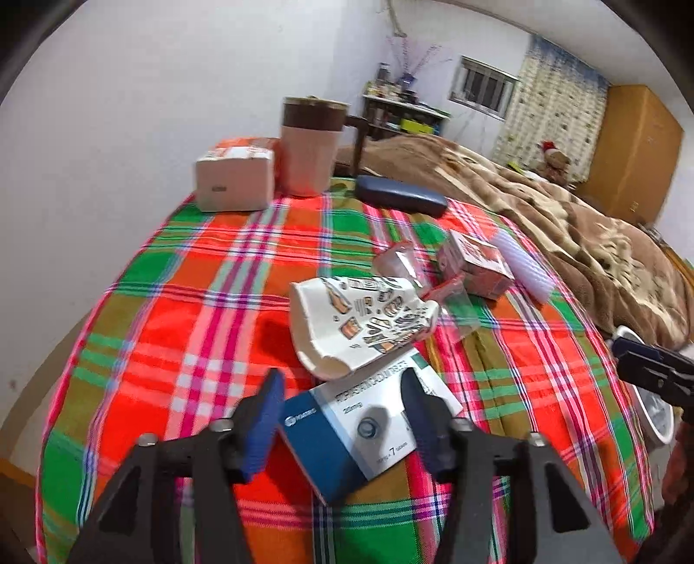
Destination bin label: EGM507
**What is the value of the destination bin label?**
EGM507

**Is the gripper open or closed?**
The gripper is open.

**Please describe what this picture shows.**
The picture shows a gripper above a table with a colourful plaid cloth, on which there are a medicine box, a crumpled printed paper cup, a lidded mug and several other small items, with a bed in the background.

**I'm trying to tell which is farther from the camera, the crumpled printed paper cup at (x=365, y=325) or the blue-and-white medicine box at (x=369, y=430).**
The crumpled printed paper cup.

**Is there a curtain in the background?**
Yes, there is a curtain in the background.

